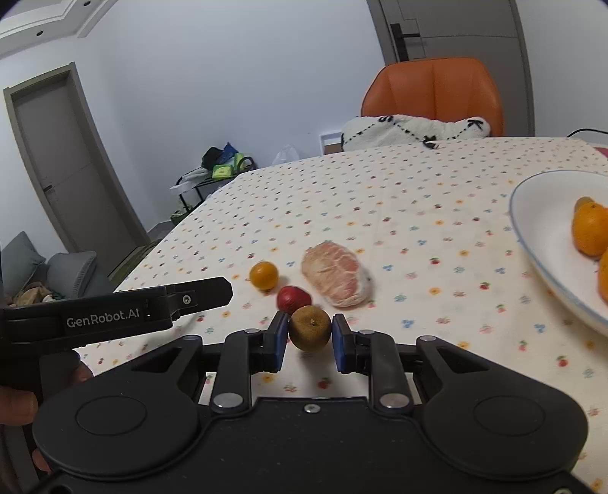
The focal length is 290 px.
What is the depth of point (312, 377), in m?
0.153
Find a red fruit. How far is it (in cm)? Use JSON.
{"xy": [290, 297], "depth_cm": 18.4}
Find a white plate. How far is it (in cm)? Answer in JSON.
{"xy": [541, 208], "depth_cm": 17.8}
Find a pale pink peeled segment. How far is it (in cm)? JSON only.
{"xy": [330, 266], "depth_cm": 20.7}
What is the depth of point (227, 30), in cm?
134.0
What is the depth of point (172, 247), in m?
0.365
